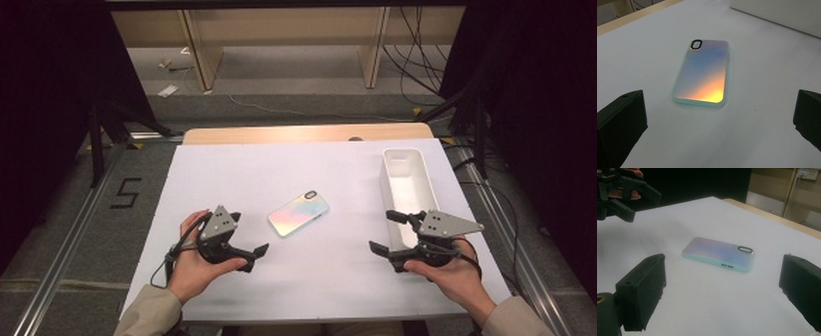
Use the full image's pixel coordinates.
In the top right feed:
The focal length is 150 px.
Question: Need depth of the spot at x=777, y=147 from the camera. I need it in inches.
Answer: Around 6.8 inches.

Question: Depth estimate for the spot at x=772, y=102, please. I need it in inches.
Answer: Maybe 8.4 inches.

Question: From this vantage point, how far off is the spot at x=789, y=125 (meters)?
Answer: The camera is 0.191 meters from the spot at x=789, y=125.

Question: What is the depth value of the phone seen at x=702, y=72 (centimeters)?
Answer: 25.0 centimeters from the camera.

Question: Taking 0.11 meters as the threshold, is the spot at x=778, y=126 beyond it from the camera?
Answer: yes

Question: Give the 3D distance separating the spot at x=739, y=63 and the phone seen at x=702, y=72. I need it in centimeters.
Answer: Approximately 6.7 centimeters.

